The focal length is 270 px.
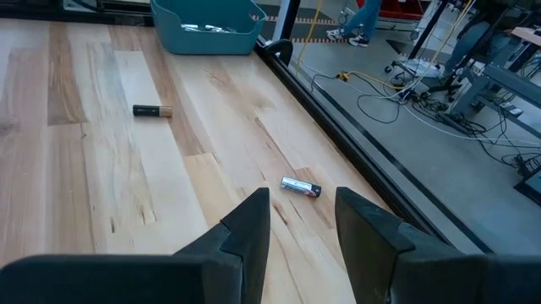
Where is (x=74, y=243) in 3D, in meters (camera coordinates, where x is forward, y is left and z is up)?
(0.232, 0.172, -0.077)

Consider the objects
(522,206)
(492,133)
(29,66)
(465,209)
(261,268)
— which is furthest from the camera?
(492,133)

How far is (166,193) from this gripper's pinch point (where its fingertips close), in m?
0.220

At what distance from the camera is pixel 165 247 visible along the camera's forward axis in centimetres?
24.9

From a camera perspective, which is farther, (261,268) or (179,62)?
(179,62)

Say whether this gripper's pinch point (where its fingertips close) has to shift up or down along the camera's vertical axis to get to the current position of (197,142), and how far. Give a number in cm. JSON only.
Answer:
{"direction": "up", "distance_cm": 3.3}

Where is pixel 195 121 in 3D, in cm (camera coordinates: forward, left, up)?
(38.3, 11.1, 4.6)

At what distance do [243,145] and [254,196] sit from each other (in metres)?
0.280

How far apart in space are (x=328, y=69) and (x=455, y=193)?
158.5cm

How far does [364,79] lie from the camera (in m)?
2.762

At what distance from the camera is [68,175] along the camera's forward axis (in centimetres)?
27.6

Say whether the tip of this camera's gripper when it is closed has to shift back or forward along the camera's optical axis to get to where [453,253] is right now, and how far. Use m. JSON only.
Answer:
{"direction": "back", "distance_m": 0.052}

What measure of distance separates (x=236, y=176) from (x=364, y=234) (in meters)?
0.265

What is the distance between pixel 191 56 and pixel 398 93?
102.16 inches

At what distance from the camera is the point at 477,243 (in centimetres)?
150.2

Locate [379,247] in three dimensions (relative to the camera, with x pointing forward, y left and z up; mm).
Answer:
(67, -26, -23)

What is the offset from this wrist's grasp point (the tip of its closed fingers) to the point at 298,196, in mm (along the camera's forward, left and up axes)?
(222, -19, -33)

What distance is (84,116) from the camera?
33.8 cm

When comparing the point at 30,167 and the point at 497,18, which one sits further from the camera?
the point at 497,18

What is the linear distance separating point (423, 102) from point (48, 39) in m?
2.961

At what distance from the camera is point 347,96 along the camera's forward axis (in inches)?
94.31

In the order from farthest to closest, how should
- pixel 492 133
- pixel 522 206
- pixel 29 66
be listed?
pixel 492 133 → pixel 522 206 → pixel 29 66

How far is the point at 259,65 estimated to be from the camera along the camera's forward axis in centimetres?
55.0

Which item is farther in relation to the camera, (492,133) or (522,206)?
(492,133)

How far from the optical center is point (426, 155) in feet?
6.637

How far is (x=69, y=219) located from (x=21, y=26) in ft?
1.332

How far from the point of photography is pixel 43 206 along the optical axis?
24.8 cm
